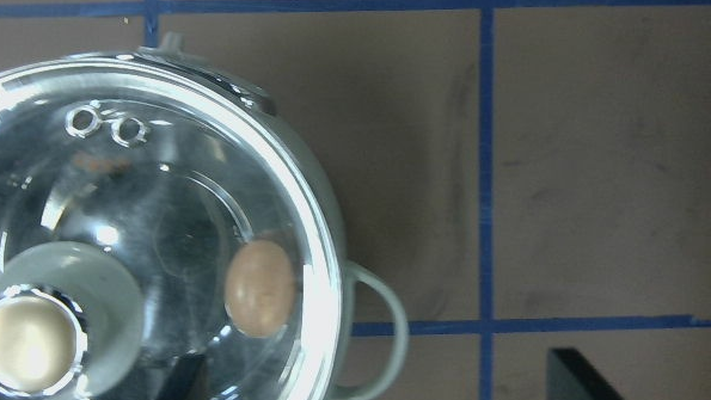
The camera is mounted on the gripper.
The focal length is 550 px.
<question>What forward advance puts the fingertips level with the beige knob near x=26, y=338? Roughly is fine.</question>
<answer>66 mm</answer>
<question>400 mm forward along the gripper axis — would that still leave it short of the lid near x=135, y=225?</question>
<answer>No</answer>
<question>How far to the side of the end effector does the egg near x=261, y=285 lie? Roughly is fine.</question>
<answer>Left by 49 mm</answer>
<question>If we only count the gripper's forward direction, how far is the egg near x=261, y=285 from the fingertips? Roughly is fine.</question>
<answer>127 mm</answer>
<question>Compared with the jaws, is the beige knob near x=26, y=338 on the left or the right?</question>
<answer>Left</answer>
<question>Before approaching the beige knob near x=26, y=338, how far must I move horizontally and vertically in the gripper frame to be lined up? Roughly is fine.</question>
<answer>Left by 138 mm; down by 21 mm</answer>
